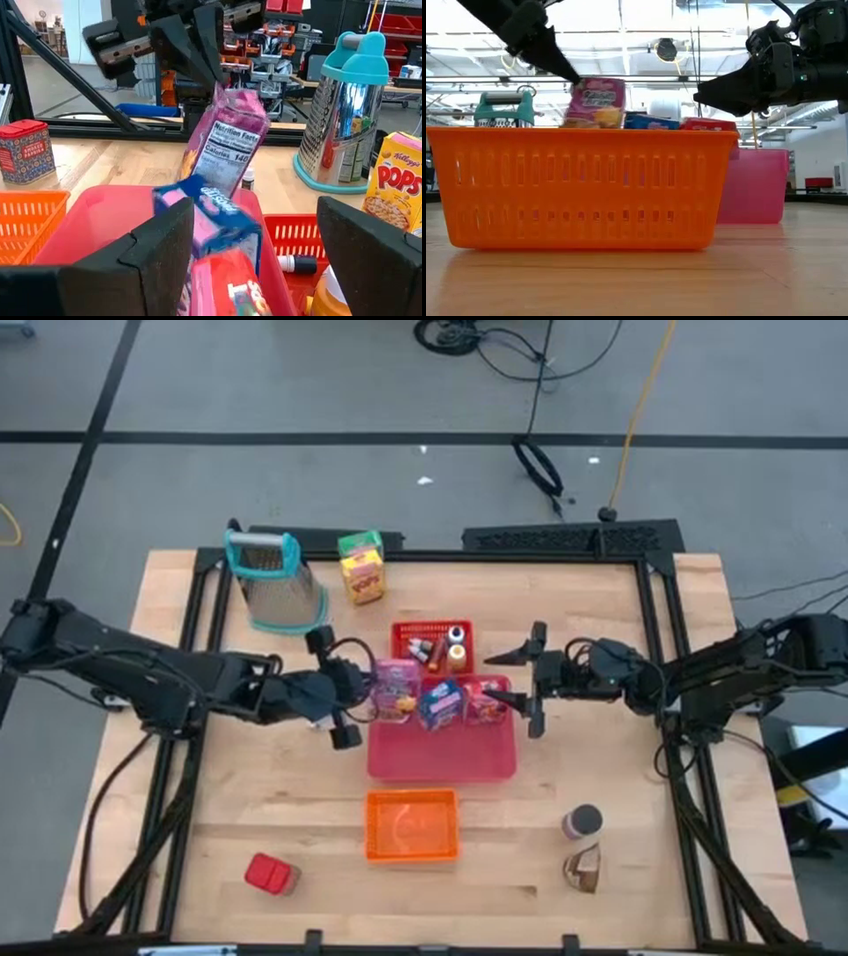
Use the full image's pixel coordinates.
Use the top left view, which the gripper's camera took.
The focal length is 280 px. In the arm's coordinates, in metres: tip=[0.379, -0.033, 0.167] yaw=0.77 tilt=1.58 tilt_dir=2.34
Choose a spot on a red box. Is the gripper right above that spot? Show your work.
Red box: at (230, 294)
Where the gripper would land: (248, 268)
Offset right in the image ≈ -0.008 m
Offset up in the image ≈ -0.014 m
Image right, in the arm's axes = (cos(yaw), sin(yaw)) = (cos(0.77), sin(0.77)) = (0.718, 0.696)
Image up, in the arm's axes = (-sin(yaw), cos(yaw)) = (-0.696, 0.718)
Move = offset right · image right + offset up · image up = -0.008 · (0.718, 0.696) + (-0.014) · (-0.696, 0.718) = (0.004, -0.016) m
Target = tip + move = (0.379, -0.033) + (0.004, -0.016) = (0.383, -0.049) m
Length of the move = √(0.004² + (-0.016)²) = 0.016 m
Lined up (within 0.02 m)? 0.016 < 0.02, so yes
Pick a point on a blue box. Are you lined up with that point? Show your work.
Blue box: at (208, 209)
Where the gripper would land: (248, 268)
Offset right in the image ≈ -0.020 m
Offset up in the image ≈ 0.035 m
Image right, in the arm's axes = (cos(yaw), sin(yaw)) = (cos(0.77), sin(0.77)) = (0.718, 0.696)
Image up, in the arm's axes = (-sin(yaw), cos(yaw)) = (-0.696, 0.718)
Move = offset right · image right + offset up · image up = -0.020 · (0.718, 0.696) + 0.035 · (-0.696, 0.718) = (-0.039, 0.011) m
Target = tip + move = (0.379, -0.033) + (-0.039, 0.011) = (0.340, -0.022) m
Length of the move = √((-0.039)² + 0.011²) = 0.041 m
Lined up (within 0.02 m)? 0.041 ≥ 0.02, so no
